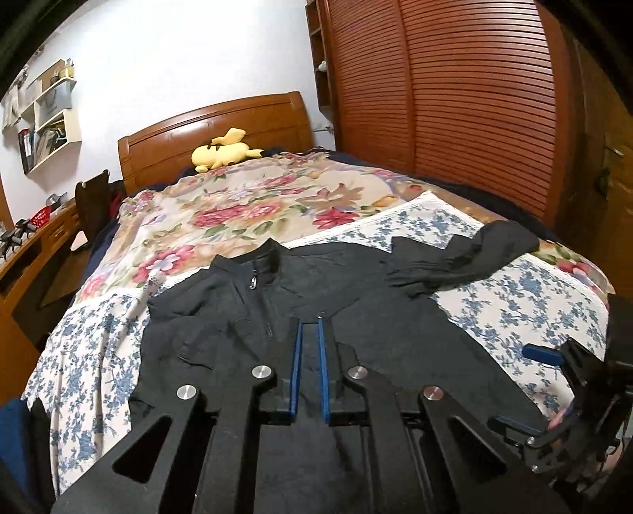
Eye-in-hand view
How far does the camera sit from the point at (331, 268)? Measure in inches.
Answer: About 18.4in.
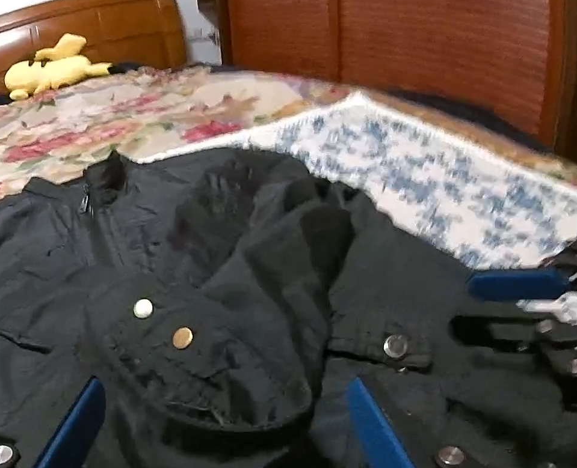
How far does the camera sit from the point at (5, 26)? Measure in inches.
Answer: About 41.8in.
